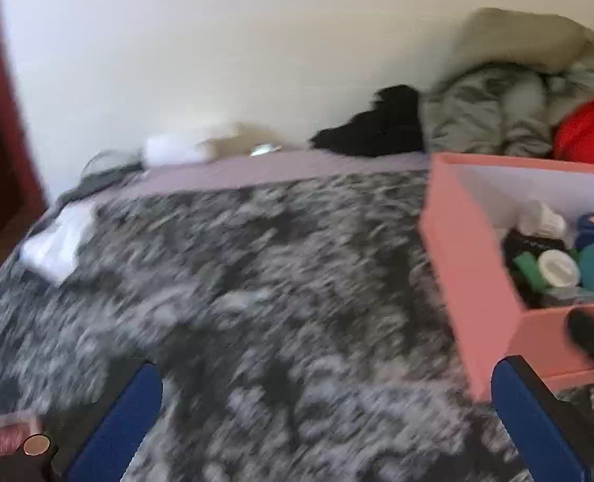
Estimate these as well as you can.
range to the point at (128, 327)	17.7 inches.
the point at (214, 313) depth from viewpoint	18.4 inches.
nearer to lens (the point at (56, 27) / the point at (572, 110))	The point at (572, 110).
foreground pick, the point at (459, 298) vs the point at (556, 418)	The point at (556, 418).
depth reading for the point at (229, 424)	13.2 inches.
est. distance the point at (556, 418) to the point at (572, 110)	29.7 inches.
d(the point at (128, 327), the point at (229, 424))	8.4 inches.
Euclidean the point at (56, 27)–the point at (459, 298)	43.8 inches.
